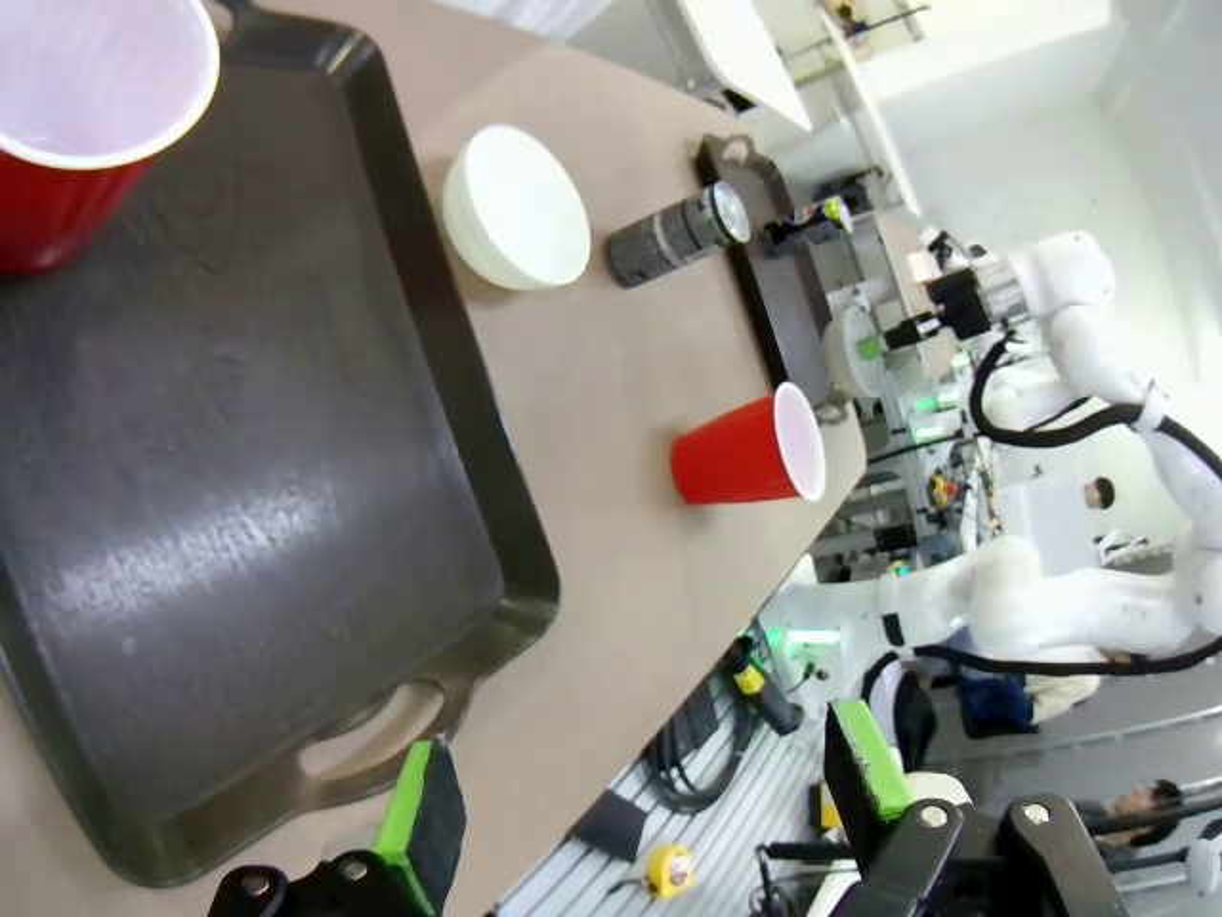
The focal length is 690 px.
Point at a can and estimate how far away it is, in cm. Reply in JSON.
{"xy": [701, 224], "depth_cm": 51.1}
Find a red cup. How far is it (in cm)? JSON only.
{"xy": [757, 453], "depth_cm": 52.1}
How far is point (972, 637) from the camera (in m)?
0.832
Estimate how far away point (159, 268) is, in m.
0.253
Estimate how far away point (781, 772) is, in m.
0.943
